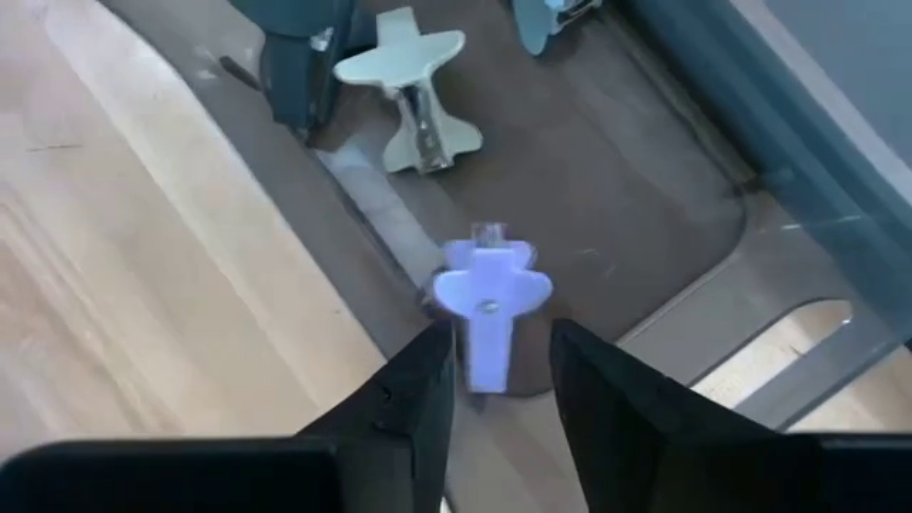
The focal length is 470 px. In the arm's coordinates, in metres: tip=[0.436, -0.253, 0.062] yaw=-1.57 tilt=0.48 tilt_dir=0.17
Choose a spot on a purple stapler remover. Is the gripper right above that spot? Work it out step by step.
Purple stapler remover: pixel (488, 301)
Going straight down, the gripper lands at: (509, 334)
Gap right in the image ≈ -0.006 m
Gap up in the image ≈ 0.009 m
Image right, in the arm's axes = (cos(yaw), sin(yaw)) = (cos(-1.57), sin(-1.57)) = (0.001, -1.000)
Image up, in the arm's axes = (-sin(yaw), cos(yaw)) = (1.000, 0.001)
Move = gap right · image right + gap up · image up = -0.006 · (0.001, -1.000) + 0.009 · (1.000, 0.001) = (0.009, 0.006) m
Goal = tip + move = (0.436, -0.253) + (0.009, 0.006) = (0.445, -0.247) m
Length of the move = √(0.009² + 0.006²) = 0.011 m
Lined up (within 0.02 m)? 0.011 < 0.02, so yes
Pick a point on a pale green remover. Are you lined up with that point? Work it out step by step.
Pale green remover: pixel (406, 64)
Going straight down, the gripper lands at: (509, 334)
Gap right in the image ≈ -0.029 m
Gap up in the image ≈ 0.076 m
Image right, in the arm's axes = (cos(yaw), sin(yaw)) = (cos(-1.57), sin(-1.57)) = (0.001, -1.000)
Image up, in the arm's axes = (-sin(yaw), cos(yaw)) = (1.000, 0.001)
Move = gap right · image right + gap up · image up = -0.029 · (0.001, -1.000) + 0.076 · (1.000, 0.001) = (0.076, 0.029) m
Goal = tip + move = (0.436, -0.253) + (0.076, 0.029) = (0.512, -0.224) m
Length of the move = √(0.076² + 0.029²) = 0.081 m
Lined up (within 0.02 m)? 0.081 ≥ 0.02, so no
